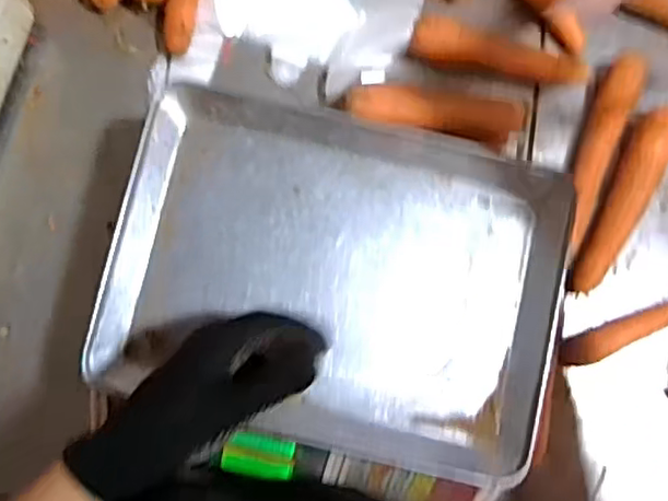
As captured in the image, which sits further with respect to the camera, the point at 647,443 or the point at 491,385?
the point at 647,443

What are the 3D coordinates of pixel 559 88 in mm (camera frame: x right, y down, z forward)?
(218, -157, 675)

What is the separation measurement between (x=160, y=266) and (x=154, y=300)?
2.6cm

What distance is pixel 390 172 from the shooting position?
52.8 centimetres

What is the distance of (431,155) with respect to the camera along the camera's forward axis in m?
0.533

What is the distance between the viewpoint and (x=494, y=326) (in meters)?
0.517

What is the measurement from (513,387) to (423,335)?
0.075m

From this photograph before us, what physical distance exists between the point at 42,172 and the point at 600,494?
22.97 inches

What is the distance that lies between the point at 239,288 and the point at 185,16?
27.9 cm

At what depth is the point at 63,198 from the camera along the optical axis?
0.627m

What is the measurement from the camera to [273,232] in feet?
1.713

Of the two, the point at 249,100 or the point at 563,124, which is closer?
the point at 249,100

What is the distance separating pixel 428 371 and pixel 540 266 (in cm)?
11.6

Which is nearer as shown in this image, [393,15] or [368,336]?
[368,336]

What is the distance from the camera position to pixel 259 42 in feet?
2.174

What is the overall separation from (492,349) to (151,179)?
28.5 centimetres

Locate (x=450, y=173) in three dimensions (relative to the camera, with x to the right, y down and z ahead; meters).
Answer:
(0.090, -0.059, 0.534)

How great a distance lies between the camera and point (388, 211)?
52.6 cm

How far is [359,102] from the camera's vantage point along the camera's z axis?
0.597 meters

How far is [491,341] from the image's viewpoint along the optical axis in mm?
515

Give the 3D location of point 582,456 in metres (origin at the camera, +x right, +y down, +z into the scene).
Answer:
(0.220, 0.183, 0.616)
